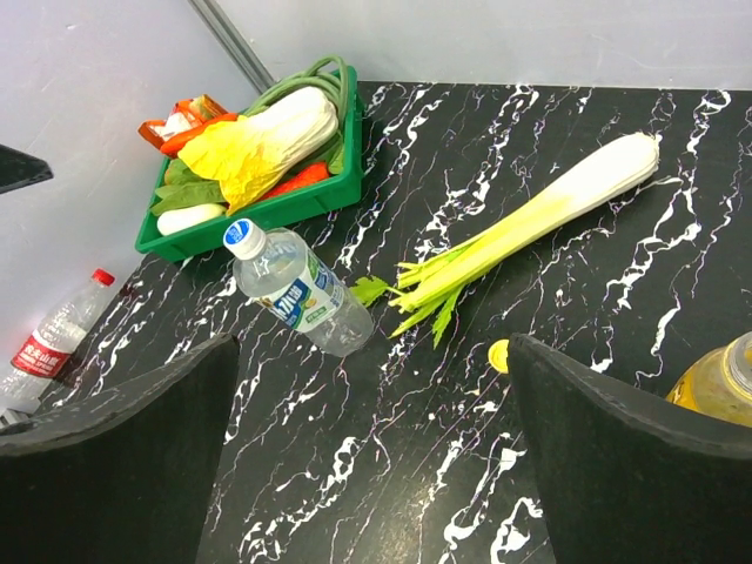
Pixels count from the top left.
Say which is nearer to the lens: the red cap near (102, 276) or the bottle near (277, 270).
bottle
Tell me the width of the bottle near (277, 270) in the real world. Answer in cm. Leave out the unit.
6.4
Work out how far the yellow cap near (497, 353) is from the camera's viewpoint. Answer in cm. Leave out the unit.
43.6
